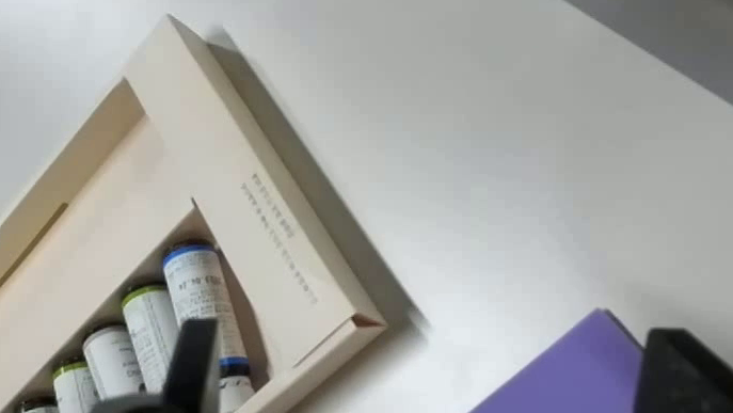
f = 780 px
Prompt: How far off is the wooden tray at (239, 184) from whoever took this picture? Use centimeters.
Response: Approximately 31.0 cm.

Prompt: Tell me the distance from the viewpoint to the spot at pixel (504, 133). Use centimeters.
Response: It's 28.9 cm away.

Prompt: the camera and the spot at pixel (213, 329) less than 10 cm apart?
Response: no

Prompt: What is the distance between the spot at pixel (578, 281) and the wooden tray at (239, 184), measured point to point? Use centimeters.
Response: I'd say 13.3 cm.

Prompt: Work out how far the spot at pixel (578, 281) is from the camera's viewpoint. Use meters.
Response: 0.262 m or so.

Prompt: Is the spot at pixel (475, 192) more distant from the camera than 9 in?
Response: yes

